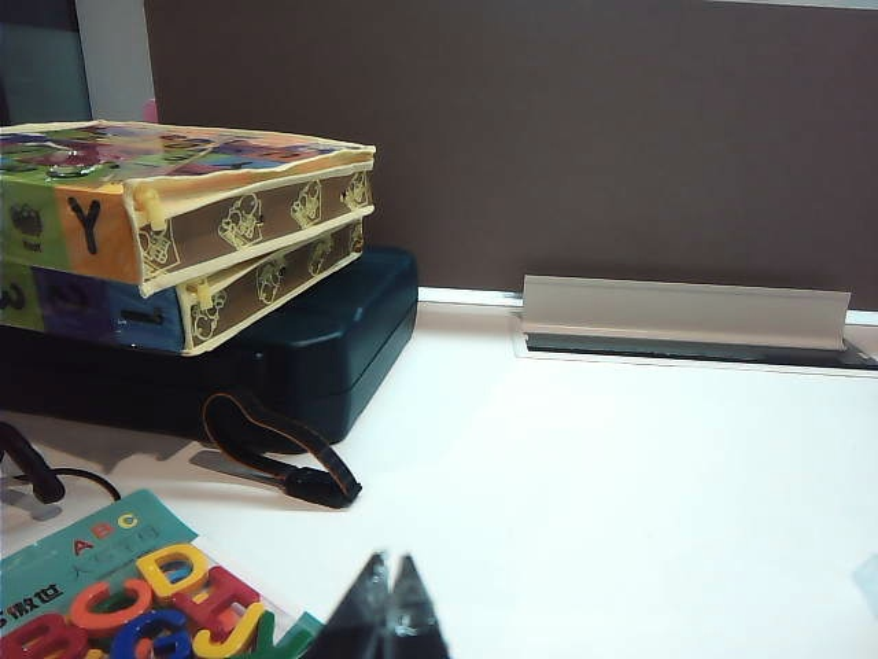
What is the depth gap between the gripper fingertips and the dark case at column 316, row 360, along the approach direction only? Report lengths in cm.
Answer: about 29.8 centimeters
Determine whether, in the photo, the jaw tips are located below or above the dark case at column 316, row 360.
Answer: below
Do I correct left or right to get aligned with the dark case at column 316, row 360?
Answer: left
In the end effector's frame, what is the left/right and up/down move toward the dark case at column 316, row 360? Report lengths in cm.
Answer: left by 8.6 centimeters, then down by 14.5 centimeters
